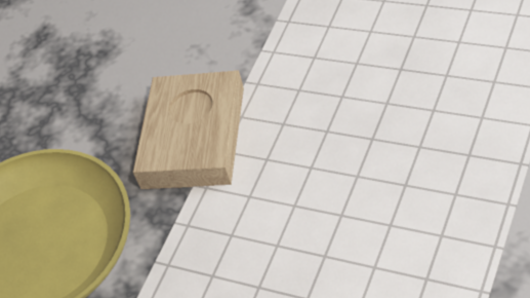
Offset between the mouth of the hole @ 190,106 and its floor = 0.4 centimeters
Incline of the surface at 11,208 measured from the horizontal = 0 deg
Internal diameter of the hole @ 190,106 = 3.6 centimeters
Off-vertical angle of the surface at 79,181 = 63 deg
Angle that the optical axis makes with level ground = 49 deg
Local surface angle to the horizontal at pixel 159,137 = 0 deg
